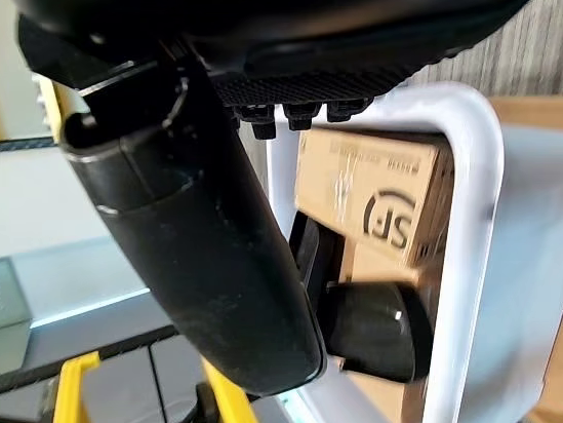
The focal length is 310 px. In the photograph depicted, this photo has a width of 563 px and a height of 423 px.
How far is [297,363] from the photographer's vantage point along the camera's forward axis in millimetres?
88

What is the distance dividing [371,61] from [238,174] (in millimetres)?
34

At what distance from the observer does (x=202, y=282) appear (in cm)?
6.7

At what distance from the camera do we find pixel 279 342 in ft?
0.27

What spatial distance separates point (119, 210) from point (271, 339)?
0.158 ft

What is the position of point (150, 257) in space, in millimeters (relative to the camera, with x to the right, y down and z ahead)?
(-27, 9, 63)

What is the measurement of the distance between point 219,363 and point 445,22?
90mm

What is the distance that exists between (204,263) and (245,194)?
0.67 inches

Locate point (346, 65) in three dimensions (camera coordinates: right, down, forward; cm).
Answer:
(1.2, -2.8, 6.1)

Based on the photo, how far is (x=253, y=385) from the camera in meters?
0.09

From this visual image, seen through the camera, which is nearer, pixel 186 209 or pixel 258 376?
pixel 186 209

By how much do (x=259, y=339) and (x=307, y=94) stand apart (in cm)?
6.4

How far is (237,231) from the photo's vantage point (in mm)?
65

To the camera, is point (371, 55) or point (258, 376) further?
point (258, 376)

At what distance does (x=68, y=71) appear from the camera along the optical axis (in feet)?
0.17

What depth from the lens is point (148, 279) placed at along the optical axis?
0.07m

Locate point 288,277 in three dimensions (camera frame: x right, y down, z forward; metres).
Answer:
(0.002, 0.017, 0.078)

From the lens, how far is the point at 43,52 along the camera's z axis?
0.166 feet

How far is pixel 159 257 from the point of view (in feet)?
0.21

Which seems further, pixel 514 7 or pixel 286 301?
pixel 286 301
